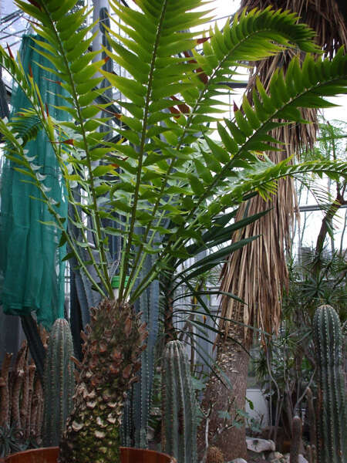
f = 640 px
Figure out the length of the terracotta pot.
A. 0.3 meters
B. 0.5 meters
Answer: B
